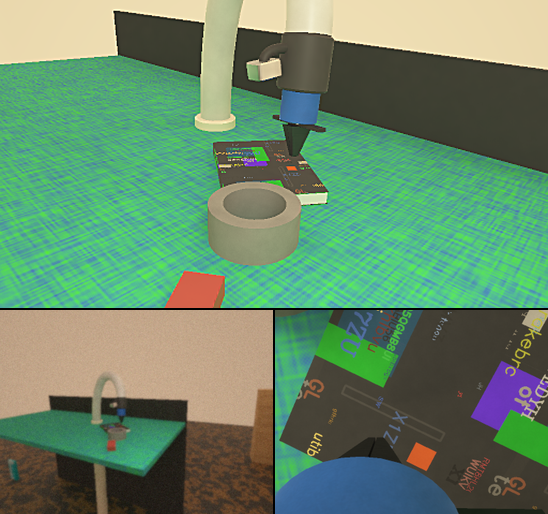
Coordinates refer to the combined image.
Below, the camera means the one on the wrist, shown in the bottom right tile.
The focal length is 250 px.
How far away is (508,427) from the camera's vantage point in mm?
156

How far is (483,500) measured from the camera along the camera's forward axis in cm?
16.7

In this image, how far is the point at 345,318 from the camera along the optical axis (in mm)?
141

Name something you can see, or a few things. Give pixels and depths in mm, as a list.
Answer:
- book (474,389): 151 mm

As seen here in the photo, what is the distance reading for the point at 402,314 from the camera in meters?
0.141

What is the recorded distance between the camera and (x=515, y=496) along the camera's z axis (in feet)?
0.546

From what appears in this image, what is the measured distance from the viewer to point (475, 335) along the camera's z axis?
14.3 centimetres

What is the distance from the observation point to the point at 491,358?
0.146 m
